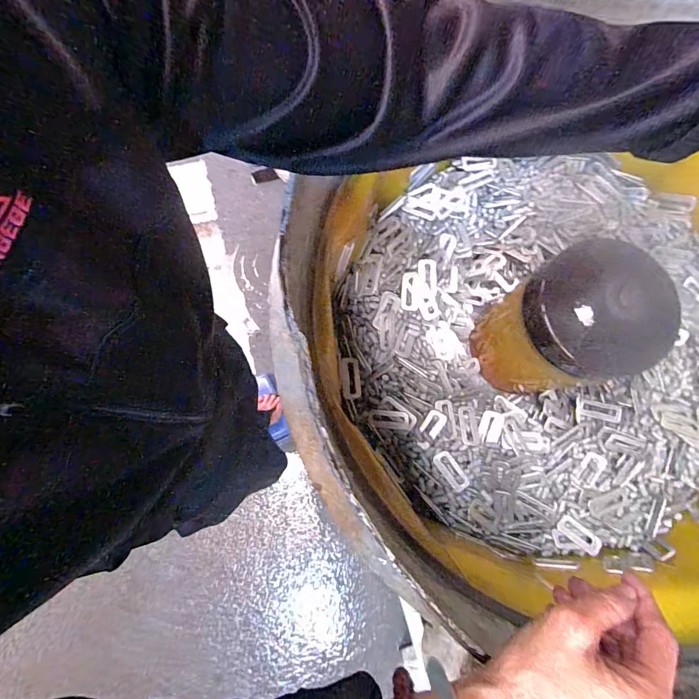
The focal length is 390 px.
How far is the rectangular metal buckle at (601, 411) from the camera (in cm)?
60.9
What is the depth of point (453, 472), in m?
0.553
